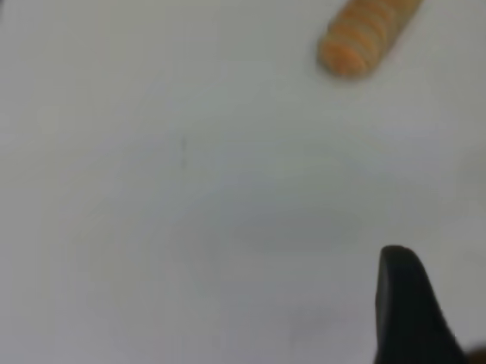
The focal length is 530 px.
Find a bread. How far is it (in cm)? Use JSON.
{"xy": [372, 21], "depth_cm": 52.2}
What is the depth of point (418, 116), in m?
0.520
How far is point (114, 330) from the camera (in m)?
0.435
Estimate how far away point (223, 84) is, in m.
0.549
